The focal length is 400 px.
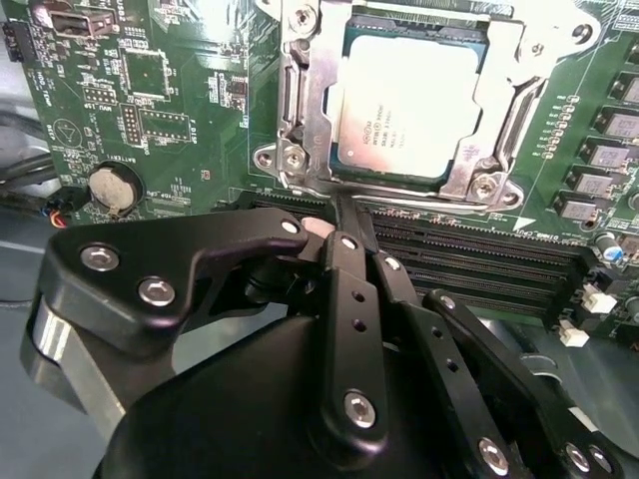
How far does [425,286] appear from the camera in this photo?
0.179 meters

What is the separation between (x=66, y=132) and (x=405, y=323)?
158mm

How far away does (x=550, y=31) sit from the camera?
114 mm

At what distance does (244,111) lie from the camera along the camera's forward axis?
147mm

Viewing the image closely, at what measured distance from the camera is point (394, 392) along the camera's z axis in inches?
3.14

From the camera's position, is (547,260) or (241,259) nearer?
(241,259)

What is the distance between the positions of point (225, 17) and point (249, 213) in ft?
0.232

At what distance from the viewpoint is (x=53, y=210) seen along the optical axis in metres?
0.167

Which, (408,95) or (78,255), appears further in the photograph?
(408,95)

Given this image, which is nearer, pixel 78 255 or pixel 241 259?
pixel 78 255

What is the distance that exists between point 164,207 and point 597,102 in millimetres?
171

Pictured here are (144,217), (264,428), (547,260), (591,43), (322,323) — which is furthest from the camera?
(144,217)

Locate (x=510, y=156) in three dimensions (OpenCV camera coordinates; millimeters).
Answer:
(66, -28, 135)

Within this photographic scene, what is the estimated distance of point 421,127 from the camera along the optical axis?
13.2 cm

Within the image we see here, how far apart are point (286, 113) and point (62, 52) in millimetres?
88

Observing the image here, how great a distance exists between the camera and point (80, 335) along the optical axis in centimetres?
6.6

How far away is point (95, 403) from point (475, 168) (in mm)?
130

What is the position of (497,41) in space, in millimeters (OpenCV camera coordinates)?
(53, -58, 115)

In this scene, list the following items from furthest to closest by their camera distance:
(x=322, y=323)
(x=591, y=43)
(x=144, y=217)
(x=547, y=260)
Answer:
(x=144, y=217) → (x=547, y=260) → (x=591, y=43) → (x=322, y=323)

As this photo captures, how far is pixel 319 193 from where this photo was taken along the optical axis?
6.22 inches

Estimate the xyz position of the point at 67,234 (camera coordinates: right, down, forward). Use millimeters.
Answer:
(-45, -1, 71)

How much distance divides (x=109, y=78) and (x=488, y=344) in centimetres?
15.9

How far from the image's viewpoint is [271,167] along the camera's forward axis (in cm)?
15.7
